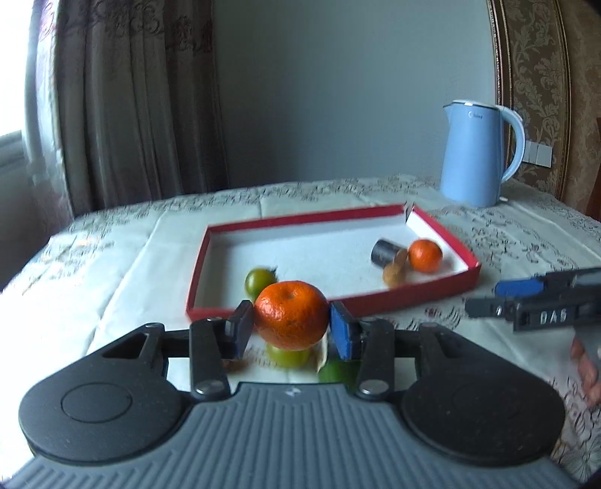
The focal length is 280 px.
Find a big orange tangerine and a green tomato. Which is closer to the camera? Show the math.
Big orange tangerine: pixel (291, 315), depth ≈ 12.8 cm
Green tomato: pixel (287, 357), depth ≈ 19.7 cm
Compare the depths: 12.8 < 19.7
Closer: big orange tangerine
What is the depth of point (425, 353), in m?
0.072
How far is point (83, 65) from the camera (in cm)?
48.7
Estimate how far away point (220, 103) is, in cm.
121.4
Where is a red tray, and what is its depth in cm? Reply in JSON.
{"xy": [394, 295], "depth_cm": 25.1}
